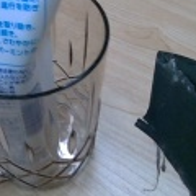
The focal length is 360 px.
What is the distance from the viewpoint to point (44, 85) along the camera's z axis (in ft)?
0.491

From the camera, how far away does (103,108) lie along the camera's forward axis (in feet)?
0.831

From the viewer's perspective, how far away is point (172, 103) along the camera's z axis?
9.5 centimetres

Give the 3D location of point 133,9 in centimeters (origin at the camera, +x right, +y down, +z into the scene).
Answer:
(3.0, -7.9, 31.8)

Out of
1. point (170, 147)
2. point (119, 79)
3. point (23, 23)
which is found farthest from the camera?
point (119, 79)

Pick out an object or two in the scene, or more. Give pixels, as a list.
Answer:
- clear glass tumbler (33, 147)

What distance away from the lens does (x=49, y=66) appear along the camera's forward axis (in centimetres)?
14.5

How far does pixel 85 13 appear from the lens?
7.03 inches

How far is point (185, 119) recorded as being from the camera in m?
0.090

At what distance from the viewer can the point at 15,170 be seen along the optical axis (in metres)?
0.194

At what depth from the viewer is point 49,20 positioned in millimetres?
123

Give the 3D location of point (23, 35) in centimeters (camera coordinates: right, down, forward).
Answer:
(-2.6, -2.2, 12.1)

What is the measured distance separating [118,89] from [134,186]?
0.238 ft

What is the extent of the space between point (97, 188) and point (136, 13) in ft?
0.529

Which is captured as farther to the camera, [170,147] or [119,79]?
[119,79]

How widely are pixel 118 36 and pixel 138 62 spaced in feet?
0.103

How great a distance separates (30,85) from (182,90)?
0.068m
